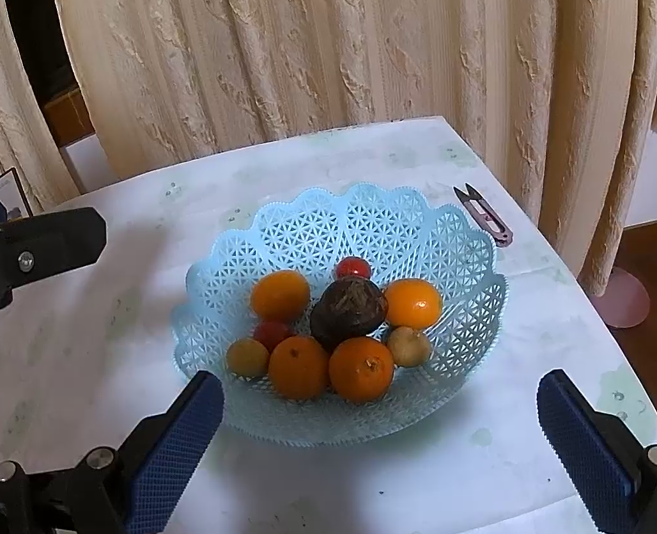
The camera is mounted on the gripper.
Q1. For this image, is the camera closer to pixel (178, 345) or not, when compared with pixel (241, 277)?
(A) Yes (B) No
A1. A

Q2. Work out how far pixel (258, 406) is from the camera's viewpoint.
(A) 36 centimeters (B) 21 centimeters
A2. B

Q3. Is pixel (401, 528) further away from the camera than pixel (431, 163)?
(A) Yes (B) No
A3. B

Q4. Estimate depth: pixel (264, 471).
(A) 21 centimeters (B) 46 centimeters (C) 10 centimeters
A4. A

